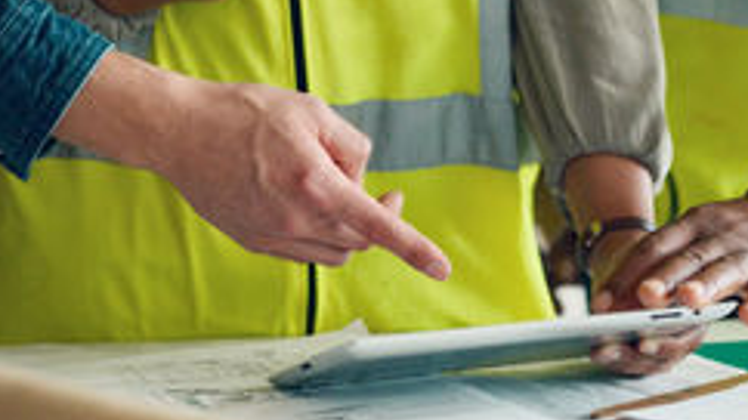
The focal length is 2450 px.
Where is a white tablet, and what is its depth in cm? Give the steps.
Location: (486, 347)
Endpoints: (270, 378), (734, 310)
Size in pixels = √((734 − 270)² + (378 − 310)²) = 469 px
Actual size ≈ 21.3 cm
Depth = focal length × actual size ÷ size in pixels = 2450 × 21.3 ÷ 469 = 111.3 cm
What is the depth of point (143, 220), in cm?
145.4
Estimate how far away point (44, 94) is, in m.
1.108
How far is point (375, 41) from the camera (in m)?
1.475
